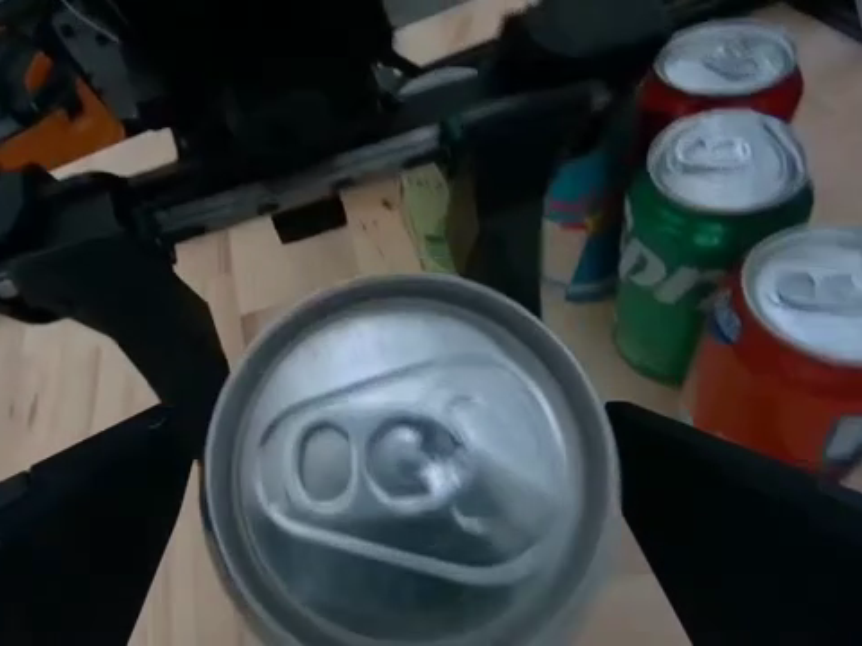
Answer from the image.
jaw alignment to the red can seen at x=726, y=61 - Right: 0.15m, up: 0.08m
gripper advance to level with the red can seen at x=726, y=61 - 0.18m
